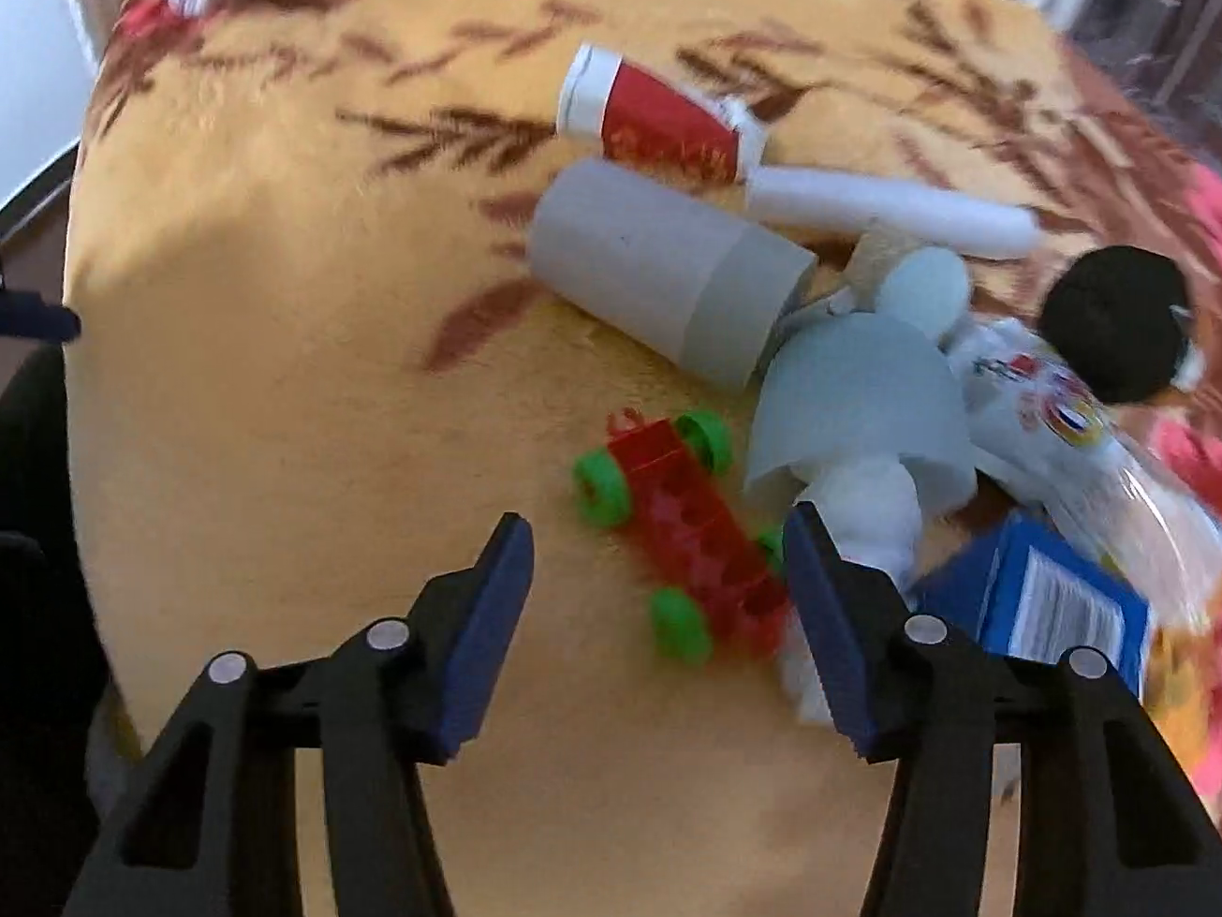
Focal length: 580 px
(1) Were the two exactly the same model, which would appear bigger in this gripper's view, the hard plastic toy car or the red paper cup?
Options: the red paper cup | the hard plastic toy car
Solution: the hard plastic toy car
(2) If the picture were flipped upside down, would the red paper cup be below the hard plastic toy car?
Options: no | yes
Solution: yes
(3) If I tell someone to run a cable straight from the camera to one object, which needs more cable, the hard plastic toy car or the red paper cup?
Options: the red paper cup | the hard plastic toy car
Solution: the red paper cup
